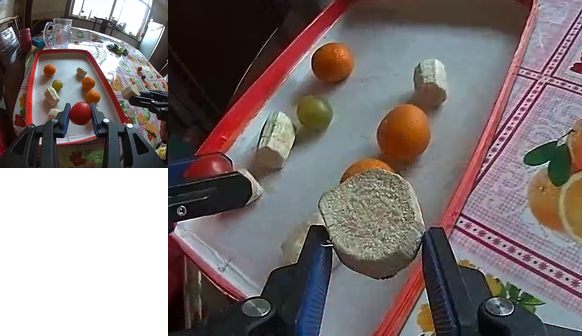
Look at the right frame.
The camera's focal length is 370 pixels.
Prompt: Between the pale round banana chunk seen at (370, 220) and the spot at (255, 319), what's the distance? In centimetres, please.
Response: 5.2

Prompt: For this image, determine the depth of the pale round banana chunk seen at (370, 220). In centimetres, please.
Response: 11.8

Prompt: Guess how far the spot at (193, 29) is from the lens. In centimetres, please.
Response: 106.3

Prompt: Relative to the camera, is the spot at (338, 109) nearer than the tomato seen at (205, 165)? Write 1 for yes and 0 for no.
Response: 0

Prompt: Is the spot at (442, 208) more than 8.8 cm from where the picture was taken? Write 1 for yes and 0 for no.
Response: 1

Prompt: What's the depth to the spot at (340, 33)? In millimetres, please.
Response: 363

